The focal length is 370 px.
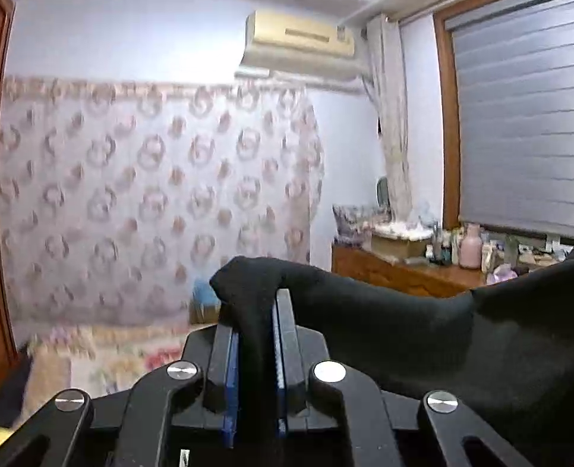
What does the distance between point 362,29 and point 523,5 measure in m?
1.344

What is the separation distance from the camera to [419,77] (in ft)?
7.474

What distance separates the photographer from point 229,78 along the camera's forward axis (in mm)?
2179

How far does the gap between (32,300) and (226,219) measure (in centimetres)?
135.0

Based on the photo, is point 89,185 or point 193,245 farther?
point 193,245

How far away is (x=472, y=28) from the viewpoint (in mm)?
1832

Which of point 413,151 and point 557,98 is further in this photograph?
point 413,151

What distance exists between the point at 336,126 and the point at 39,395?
7.859 feet

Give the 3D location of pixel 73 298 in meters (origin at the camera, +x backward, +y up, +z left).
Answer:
(-1.954, -0.418, 1.292)

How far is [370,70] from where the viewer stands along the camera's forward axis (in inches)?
98.68

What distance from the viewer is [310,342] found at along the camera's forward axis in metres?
0.095

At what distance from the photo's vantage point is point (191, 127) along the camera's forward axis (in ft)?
7.021

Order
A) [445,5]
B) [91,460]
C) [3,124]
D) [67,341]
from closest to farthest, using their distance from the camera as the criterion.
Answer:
[91,460] < [67,341] < [3,124] < [445,5]

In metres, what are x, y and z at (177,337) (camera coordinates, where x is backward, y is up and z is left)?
(-1.528, -0.460, 0.472)

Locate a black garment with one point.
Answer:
(473, 345)

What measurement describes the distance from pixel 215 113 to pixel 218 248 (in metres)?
0.854

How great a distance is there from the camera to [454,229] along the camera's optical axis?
2131 millimetres

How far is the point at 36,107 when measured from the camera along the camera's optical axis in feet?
5.577
